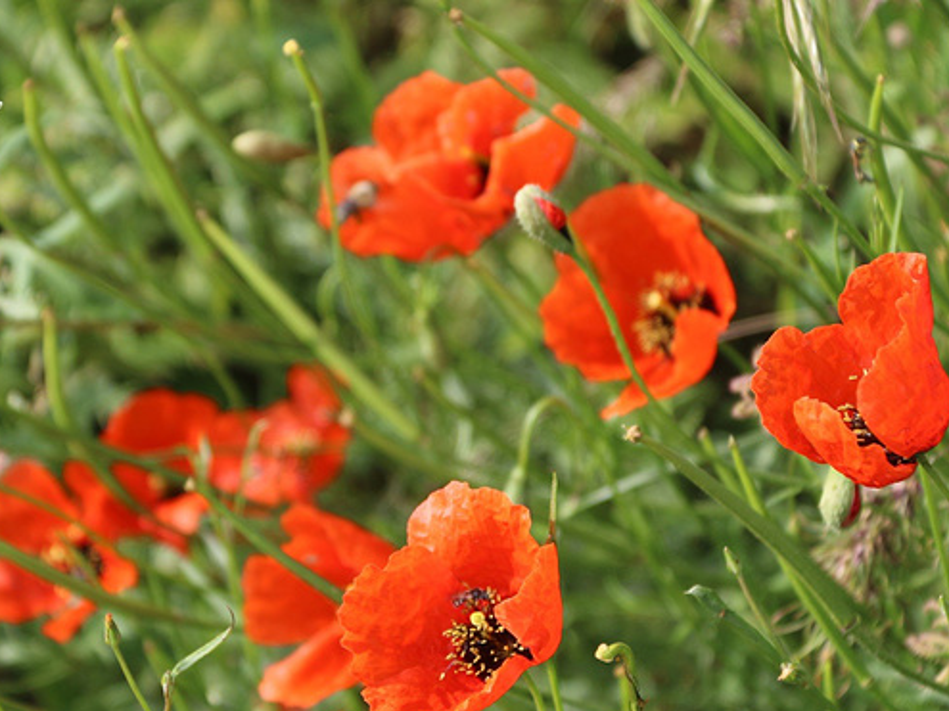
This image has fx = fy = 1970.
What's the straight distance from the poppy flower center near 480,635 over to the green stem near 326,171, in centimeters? roughly 13.9 centimeters
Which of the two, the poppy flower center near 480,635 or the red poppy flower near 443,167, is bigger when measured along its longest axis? the red poppy flower
